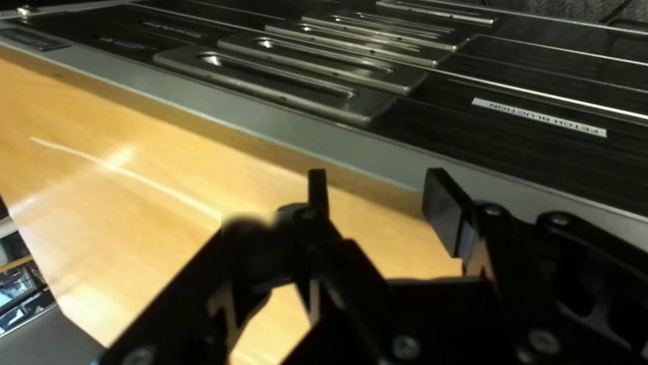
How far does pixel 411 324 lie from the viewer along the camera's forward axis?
0.073m

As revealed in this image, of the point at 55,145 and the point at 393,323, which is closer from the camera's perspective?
the point at 393,323

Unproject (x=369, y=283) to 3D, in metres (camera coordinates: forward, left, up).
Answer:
(0.085, -0.010, -0.023)

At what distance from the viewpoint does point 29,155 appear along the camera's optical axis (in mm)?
361

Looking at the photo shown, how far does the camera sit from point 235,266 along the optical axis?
0.330 ft

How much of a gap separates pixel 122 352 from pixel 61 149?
12.49 inches

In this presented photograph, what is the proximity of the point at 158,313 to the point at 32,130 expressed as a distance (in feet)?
1.123

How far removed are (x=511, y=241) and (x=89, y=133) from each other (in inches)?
11.86

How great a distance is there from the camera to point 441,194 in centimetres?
14.2

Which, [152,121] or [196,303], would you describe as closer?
[196,303]

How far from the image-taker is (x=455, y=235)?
0.132 metres

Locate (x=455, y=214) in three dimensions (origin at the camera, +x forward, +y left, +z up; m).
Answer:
(0.131, -0.046, -0.011)

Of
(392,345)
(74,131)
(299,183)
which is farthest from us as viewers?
(74,131)

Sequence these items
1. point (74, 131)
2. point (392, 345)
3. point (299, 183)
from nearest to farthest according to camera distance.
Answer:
point (392, 345) < point (299, 183) < point (74, 131)

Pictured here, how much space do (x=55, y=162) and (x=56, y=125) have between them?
52 mm

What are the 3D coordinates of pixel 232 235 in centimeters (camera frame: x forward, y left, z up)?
(11.3, 2.8, -1.6)

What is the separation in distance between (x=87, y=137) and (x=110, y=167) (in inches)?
1.11

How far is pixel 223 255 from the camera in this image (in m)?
0.104

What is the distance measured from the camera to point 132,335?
7.7 cm

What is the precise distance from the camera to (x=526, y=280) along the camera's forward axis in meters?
0.086

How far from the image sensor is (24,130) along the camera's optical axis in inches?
13.29

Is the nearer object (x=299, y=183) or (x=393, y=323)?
(x=393, y=323)
